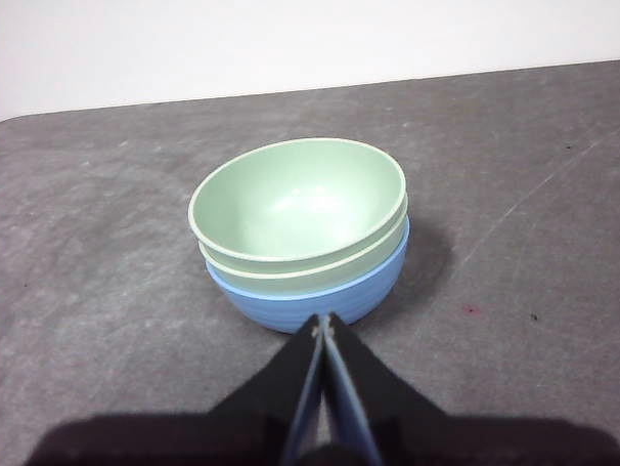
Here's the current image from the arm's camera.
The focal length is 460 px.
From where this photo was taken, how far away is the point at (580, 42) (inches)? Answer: 25 in
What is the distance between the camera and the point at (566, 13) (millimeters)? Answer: 614 mm
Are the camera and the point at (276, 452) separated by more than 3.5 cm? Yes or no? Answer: yes
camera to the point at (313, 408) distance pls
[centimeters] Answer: 11 cm
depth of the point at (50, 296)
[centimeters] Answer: 40 cm
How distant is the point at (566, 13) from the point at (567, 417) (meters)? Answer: 0.59 m
